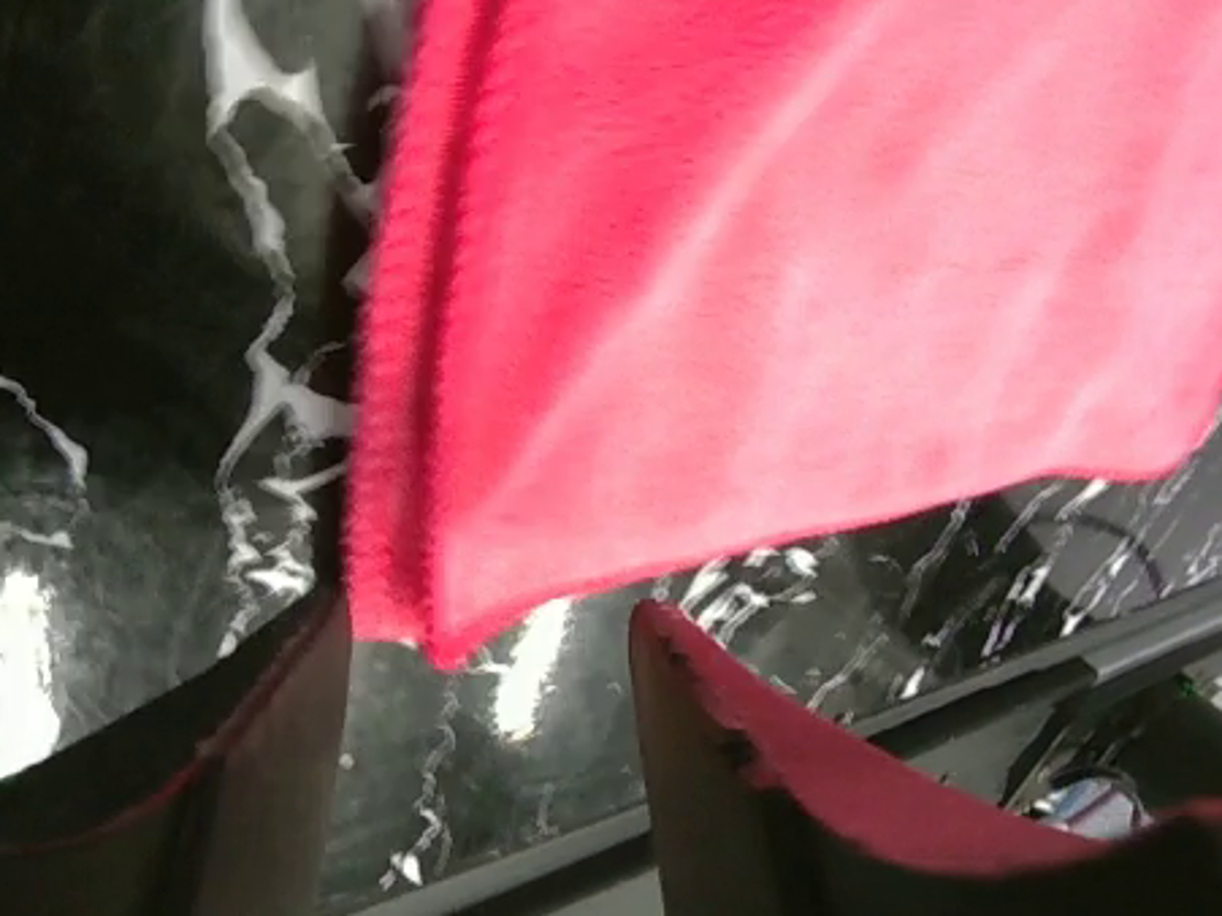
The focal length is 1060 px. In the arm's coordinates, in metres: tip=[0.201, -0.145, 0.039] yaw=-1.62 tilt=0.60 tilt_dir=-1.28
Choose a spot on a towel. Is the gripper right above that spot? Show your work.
Towel: at (825, 199)
Going straight down, the gripper lands at: (430, 548)
Offset right in the picture ≈ 0.073 m
Offset up in the picture ≈ 0.039 m
Picture right, in the arm's axes = (cos(yaw), sin(yaw)) = (cos(-1.62), sin(-1.62)) = (-0.049, -0.999)
Picture up, in the arm's axes = (-sin(yaw), cos(yaw)) = (0.999, -0.049)
Move = offset right × picture right + offset up × picture up = 0.073 × (-0.049, -0.999) + 0.039 × (0.999, -0.049) = (0.035, -0.075) m
New position = tip + move = (0.201, -0.145) + (0.035, -0.075) = (0.236, -0.220) m
Distance to move = √(0.035² + (-0.075)²) = 0.083 m
Lined up (within 0.02 m)? 0.083 ≥ 0.02, so no
